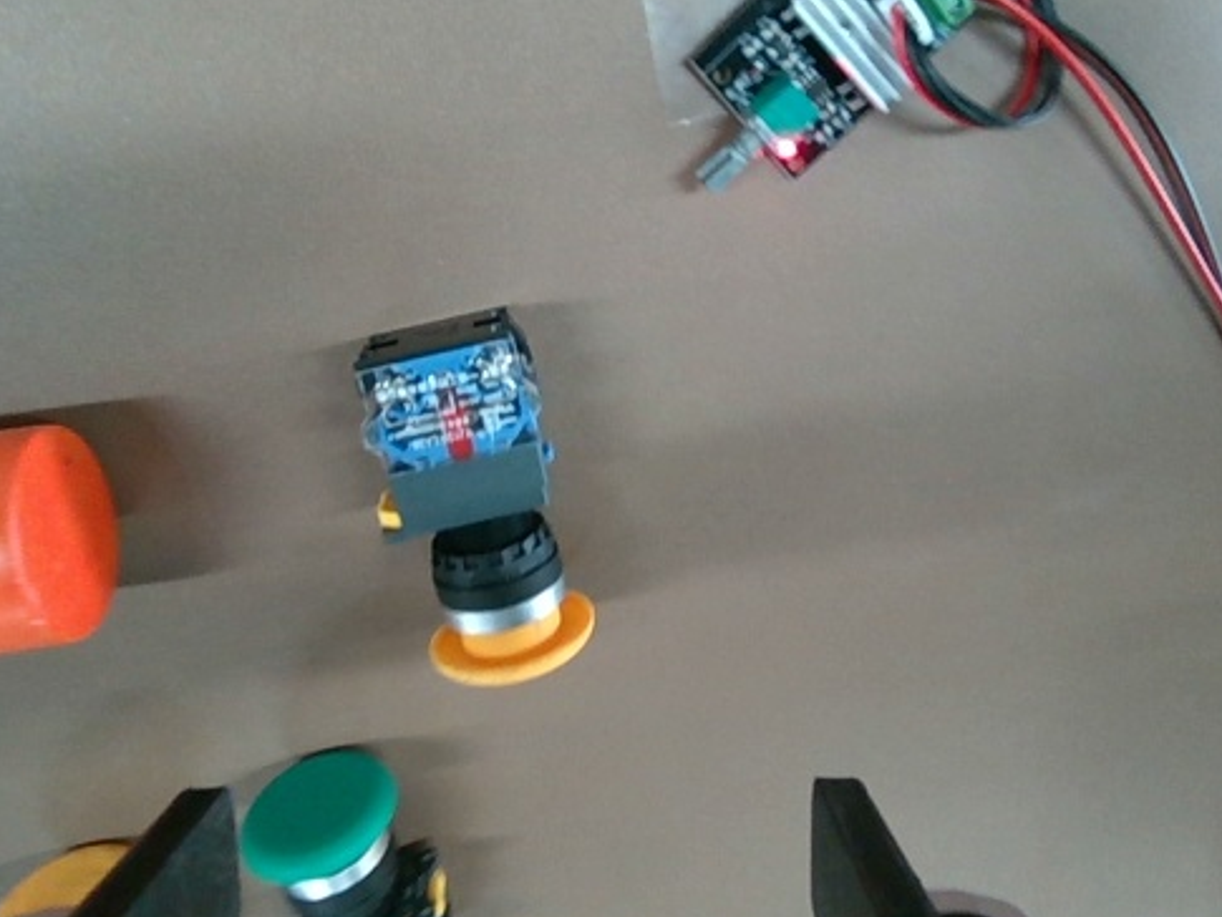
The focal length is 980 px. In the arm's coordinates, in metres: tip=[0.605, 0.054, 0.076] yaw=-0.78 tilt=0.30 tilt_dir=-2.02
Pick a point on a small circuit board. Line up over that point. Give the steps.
Small circuit board: at (799, 64)
Going straight down, the gripper lands at: (519, 626)
Offset right in the image ≈ 0.064 m
Offset up in the image ≈ 0.114 m
Image right, in the arm's axes = (cos(yaw), sin(yaw)) = (cos(-0.78), sin(-0.78)) = (0.711, -0.703)
Image up, in the arm's axes = (-sin(yaw), cos(yaw)) = (0.703, 0.711)
Move = offset right × image right + offset up × image up = 0.064 × (0.711, -0.703) + 0.114 × (0.703, 0.711) = (0.126, 0.036) m
Goal = tip + move = (0.605, 0.054) + (0.126, 0.036) = (0.731, 0.090) m
Distance to move = √(0.126² + 0.036²) = 0.131 m
Lined up to begin with (within 0.02 m)? 0.131 ≥ 0.02, so no
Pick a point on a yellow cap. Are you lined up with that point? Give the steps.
Yellow cap: at (487, 661)
Going straight down, the gripper lands at: (519, 626)
Offset right in the image ≈ -0.008 m
Offset up in the image ≈ -0.009 m
Image right, in the arm's axes = (cos(yaw), sin(yaw)) = (cos(-0.78), sin(-0.78)) = (0.711, -0.703)
Image up, in the arm's axes = (-sin(yaw), cos(yaw)) = (0.703, 0.711)
Move = offset right × image right + offset up × image up = -0.008 × (0.711, -0.703) + (-0.009) × (0.703, 0.711) = (-0.012, -0.001) m
Goal = tip + move = (0.605, 0.054) + (-0.012, -0.001) = (0.593, 0.053) m
Distance to move = √((-0.012)² + (-0.001)²) = 0.012 m
Lined up (within 0.02 m)? 0.012 < 0.02, so yes
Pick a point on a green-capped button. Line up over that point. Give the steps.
Green-capped button: at (323, 812)
Going straight down, the gripper lands at: (519, 626)
Offset right in the image ≈ -0.051 m
Offset up in the image ≈ -0.055 m
Image right, in the arm's axes = (cos(yaw), sin(yaw)) = (cos(-0.78), sin(-0.78)) = (0.711, -0.703)
Image up, in the arm's axes = (-sin(yaw), cos(yaw)) = (0.703, 0.711)
Move = offset right × image right + offset up × image up = -0.051 × (0.711, -0.703) + (-0.055) × (0.703, 0.711) = (-0.075, -0.003) m
Goal = tip + move = (0.605, 0.054) + (-0.075, -0.003) = (0.530, 0.051) m
Distance to move = √((-0.075)² + (-0.003)²) = 0.075 m
Lined up to begin with (within 0.02 m)? 0.075 ≥ 0.02, so no
